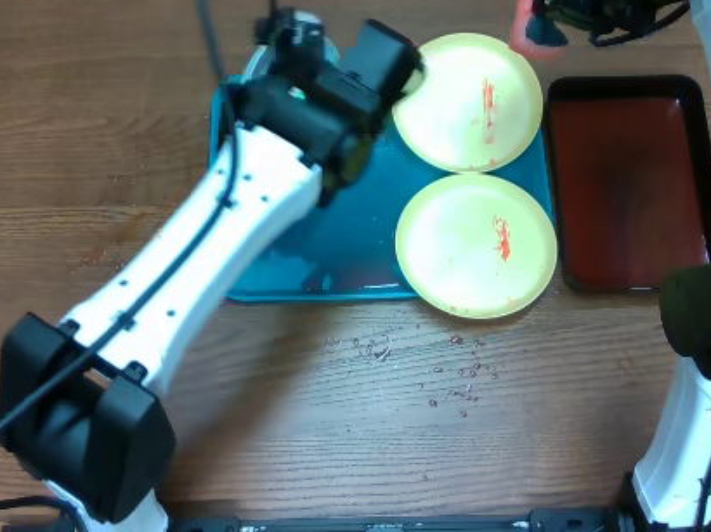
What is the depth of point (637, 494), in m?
0.689
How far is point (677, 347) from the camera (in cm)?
55.4
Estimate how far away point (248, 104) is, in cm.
51.5
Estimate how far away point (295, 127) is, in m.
0.509
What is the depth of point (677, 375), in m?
0.602
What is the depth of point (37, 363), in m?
0.424
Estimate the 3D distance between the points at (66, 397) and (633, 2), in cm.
50.5
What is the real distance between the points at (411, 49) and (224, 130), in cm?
17.0
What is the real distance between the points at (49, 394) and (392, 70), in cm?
33.0
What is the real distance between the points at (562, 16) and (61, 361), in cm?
47.1
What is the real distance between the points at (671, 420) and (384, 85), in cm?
34.5
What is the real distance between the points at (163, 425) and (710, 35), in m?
0.419
